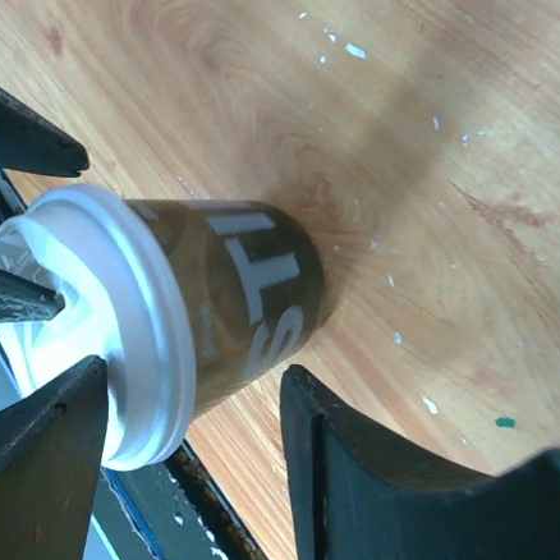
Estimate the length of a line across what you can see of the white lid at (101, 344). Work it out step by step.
Physical size ≈ 8.4 cm
Edges: (40, 197), (151, 463)
Apparent size = √((151 − 40)² + (463 − 197)²) = 288 px
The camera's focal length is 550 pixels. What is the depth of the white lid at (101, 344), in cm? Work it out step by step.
Distance = focal length × physical size ÷ apparent size = 550 × 8.4 ÷ 288 = 16.0 cm
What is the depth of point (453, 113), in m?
0.167
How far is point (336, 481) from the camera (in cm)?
7.9
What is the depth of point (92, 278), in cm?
14.1
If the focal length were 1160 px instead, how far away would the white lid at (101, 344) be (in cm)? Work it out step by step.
Distance = focal length × physical size ÷ apparent size = 1160 × 8.4 ÷ 288 = 33.8 cm
